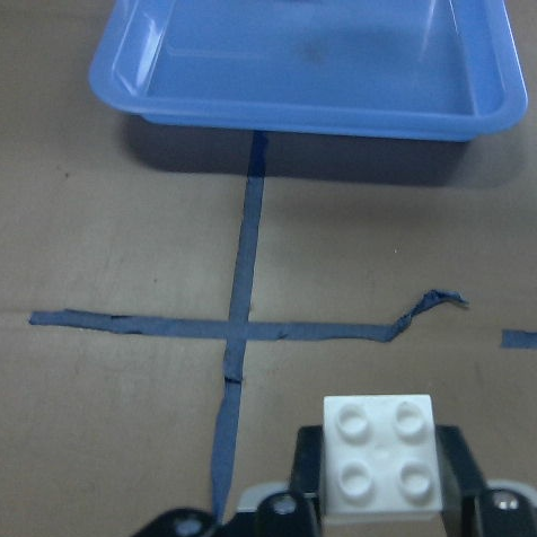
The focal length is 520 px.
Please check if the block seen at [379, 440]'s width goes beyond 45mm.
No

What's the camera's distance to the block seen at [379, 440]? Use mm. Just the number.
144

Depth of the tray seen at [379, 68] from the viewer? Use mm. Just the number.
402

